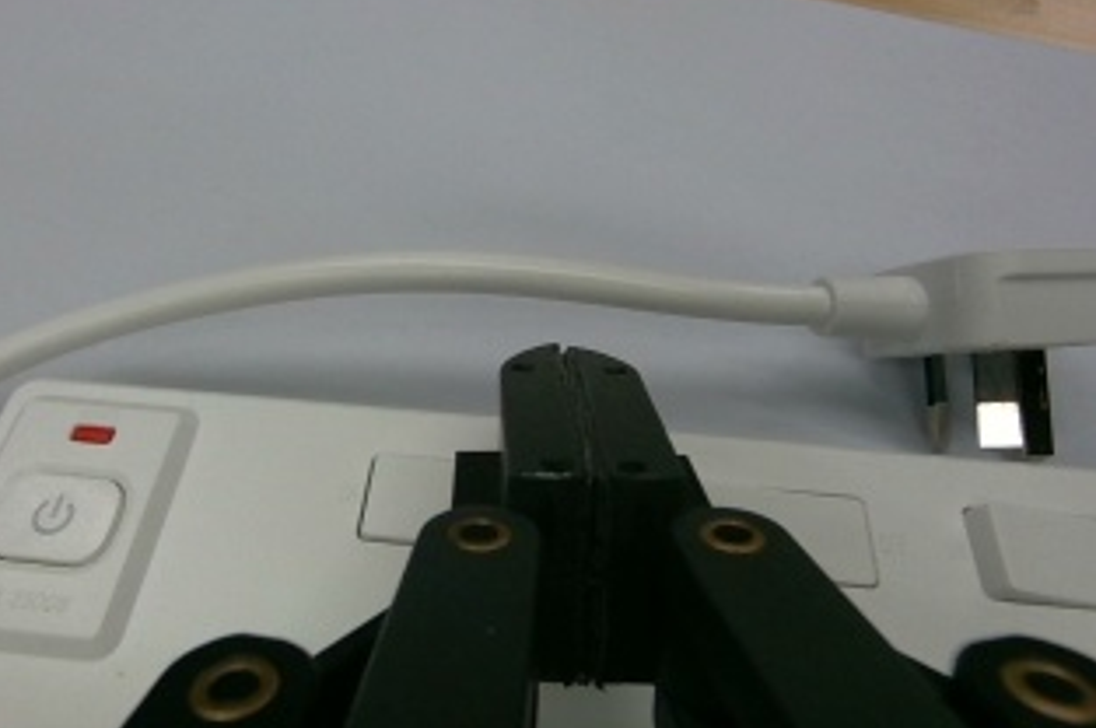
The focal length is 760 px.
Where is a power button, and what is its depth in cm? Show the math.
Position in the image: (57, 512)
Edges: (50, 561), (58, 474)
Span in the image = √((58 − 50)² + (561 − 474)²) = 87 px
True span ≈ 1.3 cm
Depth = focal length × true span / span in the image = 760 × 1.3 / 87 = 11.4 cm
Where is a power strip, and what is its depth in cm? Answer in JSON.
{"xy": [169, 519], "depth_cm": 11.0}
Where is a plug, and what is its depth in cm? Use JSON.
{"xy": [1020, 302], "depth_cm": 12.3}
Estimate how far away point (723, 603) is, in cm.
6.1
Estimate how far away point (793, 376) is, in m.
0.15
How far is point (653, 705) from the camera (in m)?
0.08
